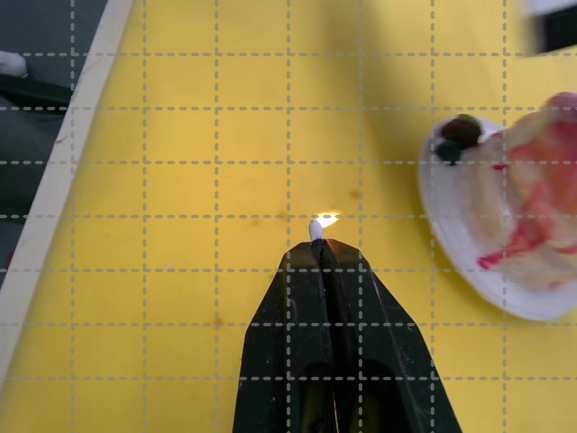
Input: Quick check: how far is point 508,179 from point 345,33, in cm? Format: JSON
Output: {"result_cm": 13.0}
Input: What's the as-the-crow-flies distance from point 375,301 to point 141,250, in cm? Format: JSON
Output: {"result_cm": 9.4}
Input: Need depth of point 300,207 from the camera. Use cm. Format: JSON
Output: {"result_cm": 16.1}
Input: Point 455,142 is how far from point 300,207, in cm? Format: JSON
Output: {"result_cm": 9.4}
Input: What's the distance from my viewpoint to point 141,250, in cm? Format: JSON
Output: {"result_cm": 13.0}
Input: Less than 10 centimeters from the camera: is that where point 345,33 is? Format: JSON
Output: {"result": false}
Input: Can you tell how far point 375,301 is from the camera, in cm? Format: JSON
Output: {"result_cm": 6.8}
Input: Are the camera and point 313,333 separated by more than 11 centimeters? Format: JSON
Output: {"result": false}
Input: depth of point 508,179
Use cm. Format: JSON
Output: {"result_cm": 15.8}
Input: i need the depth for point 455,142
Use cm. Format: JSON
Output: {"result_cm": 18.7}
